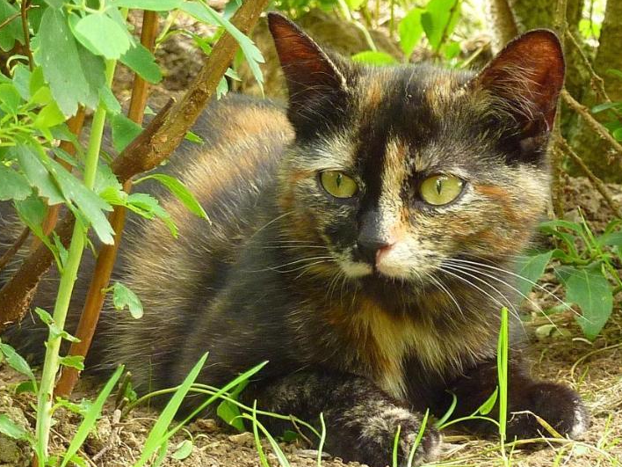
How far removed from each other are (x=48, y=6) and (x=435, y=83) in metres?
1.44

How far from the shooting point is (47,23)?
4.62 feet

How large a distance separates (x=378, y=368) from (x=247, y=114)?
50.8 inches

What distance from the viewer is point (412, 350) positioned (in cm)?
280

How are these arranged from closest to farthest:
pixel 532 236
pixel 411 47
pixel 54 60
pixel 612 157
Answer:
pixel 54 60 < pixel 532 236 < pixel 612 157 < pixel 411 47

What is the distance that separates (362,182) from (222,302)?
0.58 m

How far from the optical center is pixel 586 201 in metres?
4.13

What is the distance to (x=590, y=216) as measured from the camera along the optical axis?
4.05 meters

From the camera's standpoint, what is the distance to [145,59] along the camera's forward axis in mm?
1653

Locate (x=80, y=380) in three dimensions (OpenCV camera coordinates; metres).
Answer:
(-0.71, 0.45, 3.15)

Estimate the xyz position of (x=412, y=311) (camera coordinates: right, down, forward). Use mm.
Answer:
(264, 204, 2750)

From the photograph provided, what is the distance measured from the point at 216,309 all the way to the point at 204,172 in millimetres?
650

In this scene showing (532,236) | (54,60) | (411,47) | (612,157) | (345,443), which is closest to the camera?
(54,60)

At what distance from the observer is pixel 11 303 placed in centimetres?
197

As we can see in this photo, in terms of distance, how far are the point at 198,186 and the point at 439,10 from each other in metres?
1.81

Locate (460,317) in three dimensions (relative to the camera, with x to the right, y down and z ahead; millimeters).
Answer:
(398, 225, 2820)

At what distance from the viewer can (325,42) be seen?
16.7 feet

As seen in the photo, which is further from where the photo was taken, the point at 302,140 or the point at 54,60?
the point at 302,140

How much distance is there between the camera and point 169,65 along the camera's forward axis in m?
4.89

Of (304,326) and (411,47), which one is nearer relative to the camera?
(304,326)

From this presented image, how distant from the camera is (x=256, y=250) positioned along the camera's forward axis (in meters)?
2.90

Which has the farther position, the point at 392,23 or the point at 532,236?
the point at 392,23

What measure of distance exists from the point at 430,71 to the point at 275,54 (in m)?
2.12
